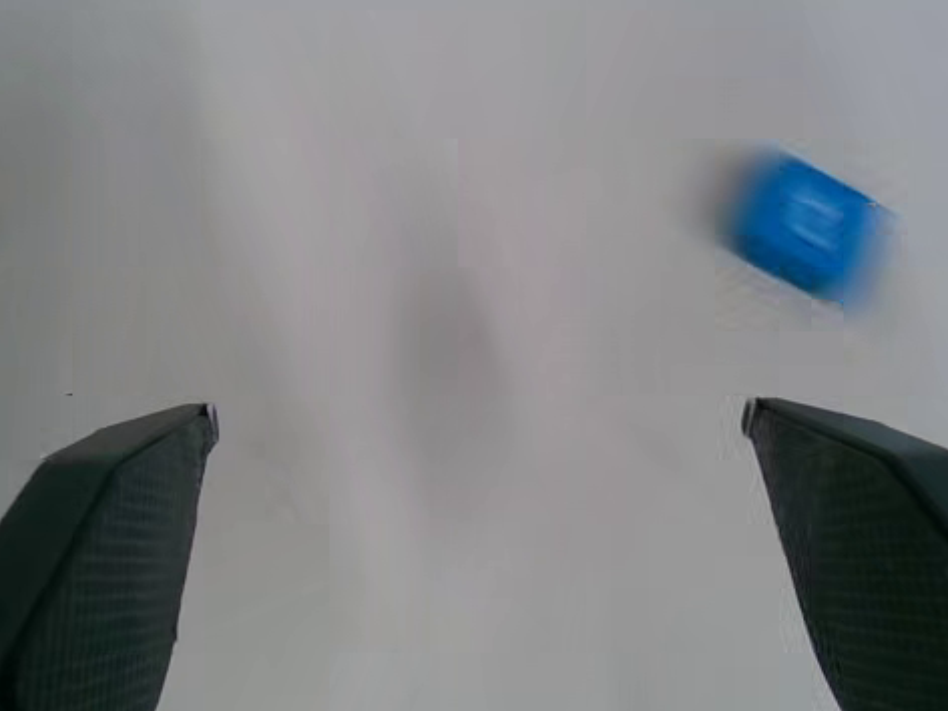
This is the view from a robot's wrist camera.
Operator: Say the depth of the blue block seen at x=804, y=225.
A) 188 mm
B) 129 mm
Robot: A
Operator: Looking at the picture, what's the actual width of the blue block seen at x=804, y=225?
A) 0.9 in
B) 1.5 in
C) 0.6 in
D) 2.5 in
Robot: B
